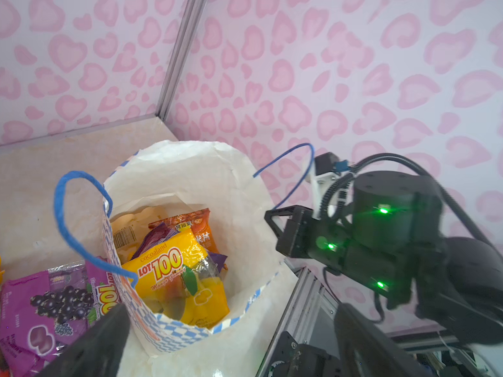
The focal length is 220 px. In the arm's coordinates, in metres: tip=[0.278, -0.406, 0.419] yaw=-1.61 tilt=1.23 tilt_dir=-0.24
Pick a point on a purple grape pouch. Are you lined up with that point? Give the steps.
Purple grape pouch: at (53, 300)
Spot straight below the gripper: (110, 374)
Gap right in the image ≈ -0.114 m
Gap up in the image ≈ 0.078 m
Image right, in the arm's axes = (cos(yaw), sin(yaw)) = (cos(-1.61), sin(-1.61)) = (-0.039, -0.999)
Image up, in the arm's axes = (-sin(yaw), cos(yaw)) = (0.999, -0.039)
Move = gap right × image right + gap up × image up = -0.114 × (-0.039, -0.999) + 0.078 × (0.999, -0.039) = (0.082, 0.111) m
Target = tip + move = (0.278, -0.406) + (0.082, 0.111) = (0.360, -0.295) m
Length of the move = √(0.082² + 0.111²) = 0.138 m
Lined up (within 0.02 m)? 0.138 ≥ 0.02, so no
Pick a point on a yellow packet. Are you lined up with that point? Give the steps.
Yellow packet: at (177, 277)
Spot straight below the gripper: (110, 374)
Gap right in the image ≈ 0.042 m
Gap up in the image ≈ 0.105 m
Image right, in the arm's axes = (cos(yaw), sin(yaw)) = (cos(-1.61), sin(-1.61)) = (-0.039, -0.999)
Image up, in the arm's axes = (-sin(yaw), cos(yaw)) = (0.999, -0.039)
Move = gap right × image right + gap up × image up = 0.042 × (-0.039, -0.999) + 0.105 × (0.999, -0.039) = (0.103, -0.046) m
Target = tip + move = (0.278, -0.406) + (0.103, -0.046) = (0.381, -0.452) m
Length of the move = √(0.103² + (-0.046)²) = 0.113 m
Lined up (within 0.02 m)? 0.113 ≥ 0.02, so no
